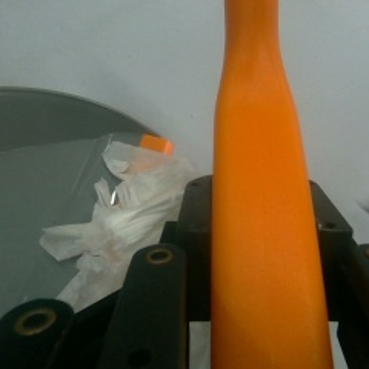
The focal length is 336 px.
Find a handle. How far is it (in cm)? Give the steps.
Position in the image: (259, 191)
Opposite edges: (213, 186), (308, 183)
Span in pixels = sqrt((308 - 213)^2 + (186 - 183)^2) = 95 px
Physical span ≈ 2.3 cm
Depth = focal length * physical span / span in pixels = 336 * 2.3 / 95 = 8.1 cm
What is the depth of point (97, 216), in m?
0.161
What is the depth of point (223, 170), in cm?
8.4
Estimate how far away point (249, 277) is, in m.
0.069
